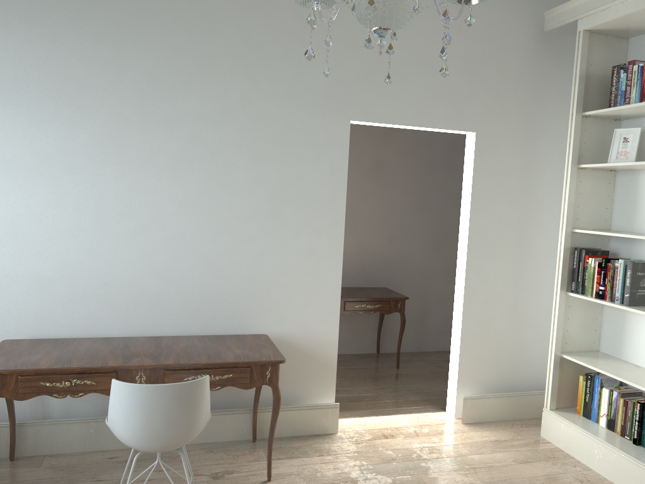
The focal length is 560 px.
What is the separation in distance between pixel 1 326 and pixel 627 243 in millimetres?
3773

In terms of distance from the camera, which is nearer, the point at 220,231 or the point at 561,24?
the point at 220,231

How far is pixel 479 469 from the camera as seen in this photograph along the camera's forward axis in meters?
3.21

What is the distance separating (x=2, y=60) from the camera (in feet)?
9.69

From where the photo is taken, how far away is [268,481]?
9.70 ft

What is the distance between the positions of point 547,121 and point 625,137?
637 mm

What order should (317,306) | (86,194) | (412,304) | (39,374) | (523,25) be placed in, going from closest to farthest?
1. (39,374)
2. (86,194)
3. (317,306)
4. (523,25)
5. (412,304)

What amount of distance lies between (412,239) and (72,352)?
11.5 ft

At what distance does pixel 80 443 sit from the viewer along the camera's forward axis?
3.16 m

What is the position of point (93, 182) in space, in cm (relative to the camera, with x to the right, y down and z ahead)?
(-129, -33, 314)

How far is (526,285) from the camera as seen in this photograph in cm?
403

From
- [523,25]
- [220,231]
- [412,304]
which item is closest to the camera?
[220,231]

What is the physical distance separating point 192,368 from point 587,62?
300 centimetres

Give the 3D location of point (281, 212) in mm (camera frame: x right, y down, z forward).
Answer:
(-252, -185, 3461)

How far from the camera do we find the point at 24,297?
122 inches

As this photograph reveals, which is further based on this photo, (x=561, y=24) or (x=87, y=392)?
(x=561, y=24)

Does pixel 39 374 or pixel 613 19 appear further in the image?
pixel 613 19

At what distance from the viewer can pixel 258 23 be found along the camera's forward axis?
3313 mm

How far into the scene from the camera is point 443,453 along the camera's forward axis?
3.39 m

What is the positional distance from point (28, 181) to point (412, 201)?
3476mm

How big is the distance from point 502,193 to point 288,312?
171 centimetres

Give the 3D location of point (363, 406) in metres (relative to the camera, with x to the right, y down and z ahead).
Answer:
(0.30, 1.20, 4.10)

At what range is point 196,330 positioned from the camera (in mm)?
3380
